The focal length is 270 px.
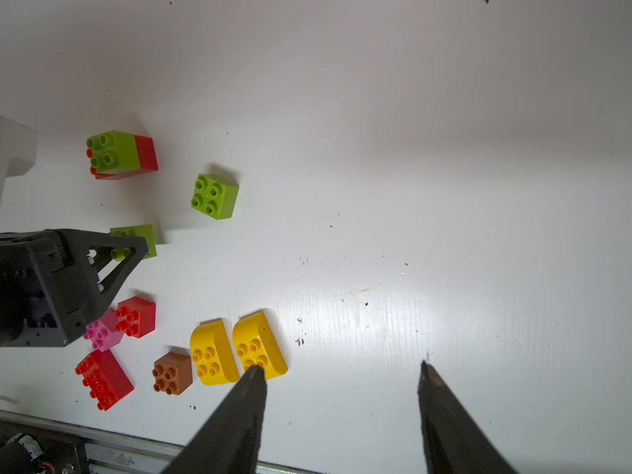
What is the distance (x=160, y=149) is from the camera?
11.05 inches

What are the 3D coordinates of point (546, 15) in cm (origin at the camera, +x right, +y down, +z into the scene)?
(15.9, -14.2, 16.9)

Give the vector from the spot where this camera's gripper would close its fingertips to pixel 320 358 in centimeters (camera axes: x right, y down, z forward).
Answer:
(-0.3, 6.0, 16.3)

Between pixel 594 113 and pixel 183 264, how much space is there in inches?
14.56

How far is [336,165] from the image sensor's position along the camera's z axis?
228 mm

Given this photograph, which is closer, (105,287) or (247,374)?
(247,374)

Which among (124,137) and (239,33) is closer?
(239,33)

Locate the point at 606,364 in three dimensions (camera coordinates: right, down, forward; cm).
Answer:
(22.1, 9.1, 18.6)

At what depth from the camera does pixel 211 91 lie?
0.835 ft

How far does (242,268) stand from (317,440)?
0.590 feet

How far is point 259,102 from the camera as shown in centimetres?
24.2

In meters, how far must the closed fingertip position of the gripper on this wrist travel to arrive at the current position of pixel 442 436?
0.037

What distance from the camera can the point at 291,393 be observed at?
27.4cm

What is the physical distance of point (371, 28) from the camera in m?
0.205

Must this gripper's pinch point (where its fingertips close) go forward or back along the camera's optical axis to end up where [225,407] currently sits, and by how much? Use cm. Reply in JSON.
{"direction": "back", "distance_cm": 1.8}

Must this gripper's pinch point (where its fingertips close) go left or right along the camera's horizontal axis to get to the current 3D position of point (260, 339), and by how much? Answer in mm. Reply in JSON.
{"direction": "left", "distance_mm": 59}

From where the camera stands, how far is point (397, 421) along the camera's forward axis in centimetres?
24.3

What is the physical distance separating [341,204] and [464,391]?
0.184 m

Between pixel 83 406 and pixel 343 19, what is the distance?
517mm

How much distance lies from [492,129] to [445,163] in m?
0.039

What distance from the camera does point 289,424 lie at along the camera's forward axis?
28.0cm

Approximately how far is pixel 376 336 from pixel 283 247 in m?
0.115

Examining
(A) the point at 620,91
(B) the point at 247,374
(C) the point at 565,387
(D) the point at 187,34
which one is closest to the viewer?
(B) the point at 247,374

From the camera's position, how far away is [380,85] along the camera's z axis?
0.684 feet

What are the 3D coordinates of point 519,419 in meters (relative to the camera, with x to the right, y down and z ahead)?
(0.170, 0.142, 0.210)

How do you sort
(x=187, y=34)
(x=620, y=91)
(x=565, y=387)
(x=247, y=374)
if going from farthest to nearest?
(x=187, y=34)
(x=565, y=387)
(x=620, y=91)
(x=247, y=374)

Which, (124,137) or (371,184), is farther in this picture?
(124,137)
